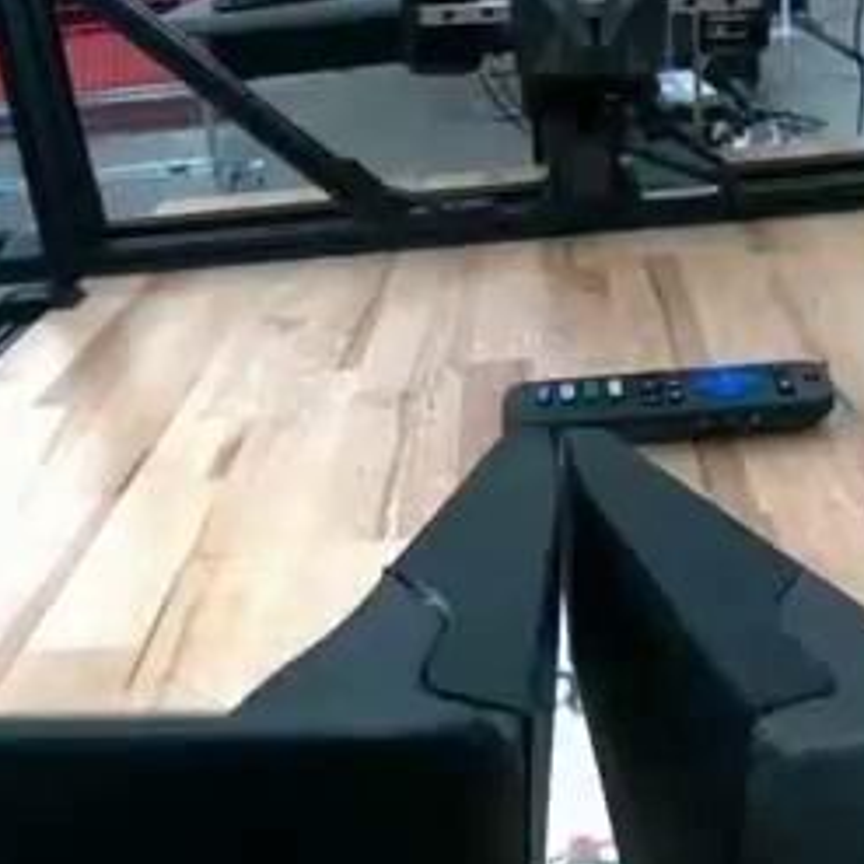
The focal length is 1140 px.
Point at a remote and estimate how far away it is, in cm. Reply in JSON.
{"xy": [718, 400], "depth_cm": 46.7}
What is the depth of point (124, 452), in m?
0.538
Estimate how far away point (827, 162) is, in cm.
80.5
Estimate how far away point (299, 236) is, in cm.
78.5
